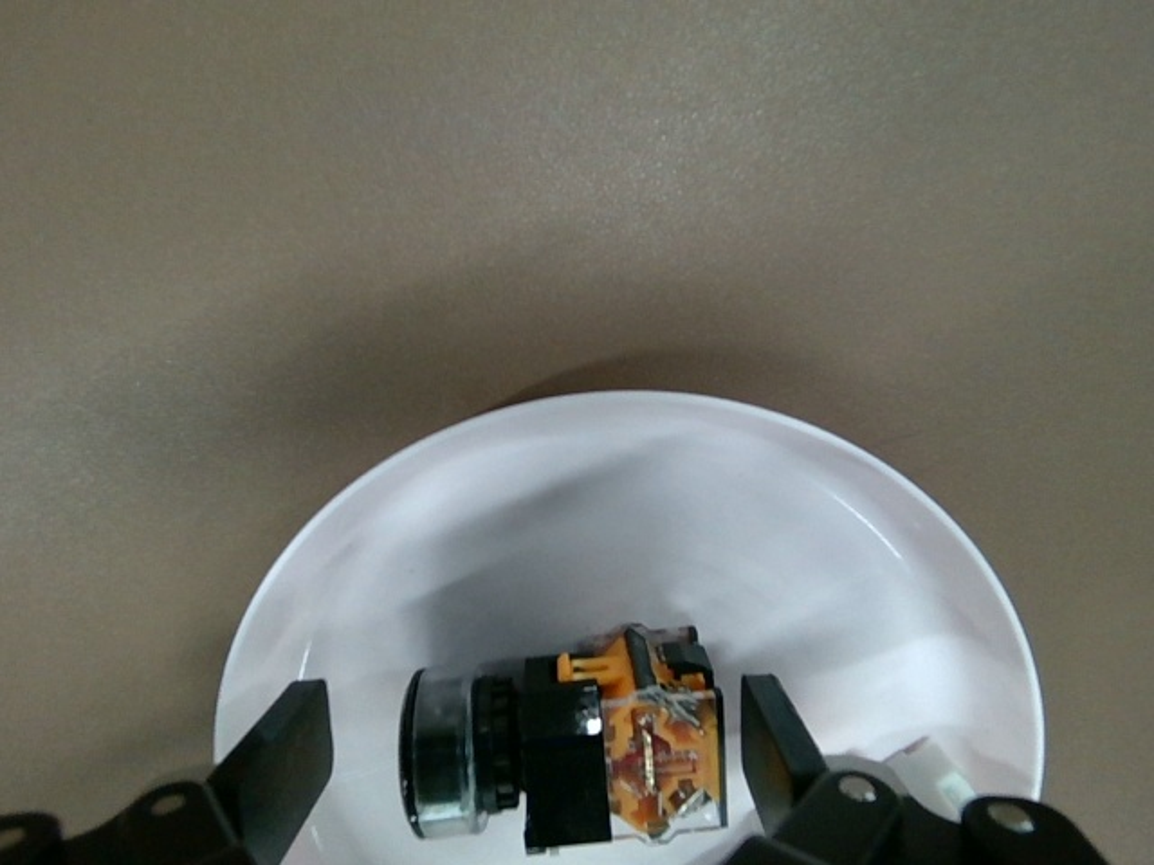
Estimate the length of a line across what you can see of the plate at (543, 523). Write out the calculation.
Actual size ~ 16.4 cm
Edge pixels: (226, 667), (992, 573)
Apparent size = sqrt((992 - 226)**2 + (667 - 573)**2) = 772 px
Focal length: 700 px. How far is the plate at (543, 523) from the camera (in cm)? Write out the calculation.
Depth = focal length * actual size / apparent size = 700 * 16.4 / 772 = 14.9 cm
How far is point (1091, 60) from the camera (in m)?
0.138
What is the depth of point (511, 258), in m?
0.148
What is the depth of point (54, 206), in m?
0.145
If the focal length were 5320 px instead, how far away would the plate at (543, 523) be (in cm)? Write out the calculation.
Depth = focal length * actual size / apparent size = 5320 * 16.4 / 772 = 113.0 cm
